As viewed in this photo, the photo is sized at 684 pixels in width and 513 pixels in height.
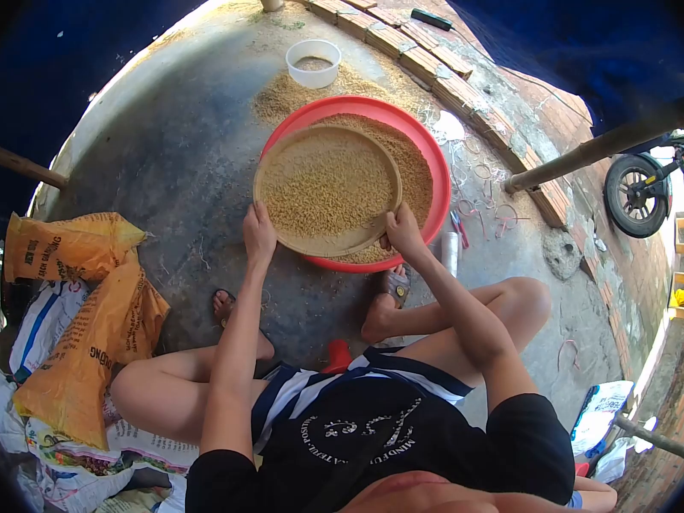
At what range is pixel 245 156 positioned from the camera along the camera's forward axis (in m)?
0.710

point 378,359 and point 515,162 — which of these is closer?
point 378,359

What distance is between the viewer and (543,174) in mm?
556

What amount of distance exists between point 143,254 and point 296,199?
59.8 centimetres

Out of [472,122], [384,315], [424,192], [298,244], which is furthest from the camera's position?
[472,122]

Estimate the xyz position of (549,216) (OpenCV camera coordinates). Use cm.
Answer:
(74.2, -14.3, 71.4)

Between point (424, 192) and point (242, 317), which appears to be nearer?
point (242, 317)

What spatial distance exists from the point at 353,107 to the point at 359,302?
53.7 cm

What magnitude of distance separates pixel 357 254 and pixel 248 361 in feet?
1.119

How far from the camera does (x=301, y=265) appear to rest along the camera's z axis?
686 millimetres

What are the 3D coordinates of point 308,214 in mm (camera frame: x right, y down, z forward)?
(-57, -72, 449)

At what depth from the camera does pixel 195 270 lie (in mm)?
669

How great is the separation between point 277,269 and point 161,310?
383 millimetres

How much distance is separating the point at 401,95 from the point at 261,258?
758 millimetres

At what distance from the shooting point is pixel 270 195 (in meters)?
0.463

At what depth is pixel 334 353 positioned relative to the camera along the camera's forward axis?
628 millimetres

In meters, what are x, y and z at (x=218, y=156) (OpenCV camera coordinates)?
(-0.382, -0.307, 0.708)

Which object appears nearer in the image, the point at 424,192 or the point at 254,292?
the point at 254,292

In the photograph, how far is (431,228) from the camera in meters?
0.598

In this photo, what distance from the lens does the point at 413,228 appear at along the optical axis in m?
0.411

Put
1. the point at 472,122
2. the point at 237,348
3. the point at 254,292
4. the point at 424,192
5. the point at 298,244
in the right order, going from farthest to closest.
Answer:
the point at 472,122 → the point at 424,192 → the point at 298,244 → the point at 254,292 → the point at 237,348

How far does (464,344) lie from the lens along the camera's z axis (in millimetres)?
384

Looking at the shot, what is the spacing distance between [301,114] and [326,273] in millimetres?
421
